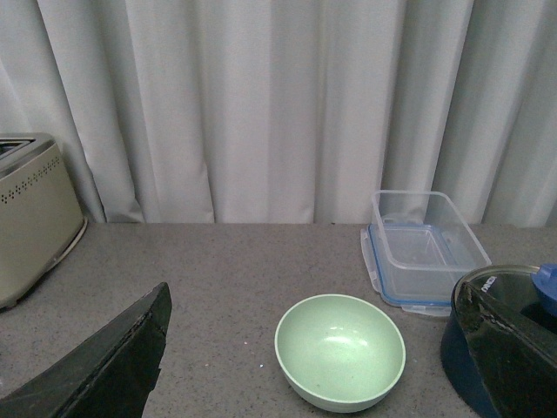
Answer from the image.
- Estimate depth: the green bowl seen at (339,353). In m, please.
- around 0.410 metres
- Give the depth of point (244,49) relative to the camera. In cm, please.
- around 50.2 centimetres
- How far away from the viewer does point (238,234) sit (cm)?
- around 62.6 centimetres
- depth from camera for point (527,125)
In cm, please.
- around 59.0 centimetres
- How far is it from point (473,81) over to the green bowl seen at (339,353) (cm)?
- around 47.6 centimetres
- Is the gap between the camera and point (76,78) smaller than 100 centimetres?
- yep
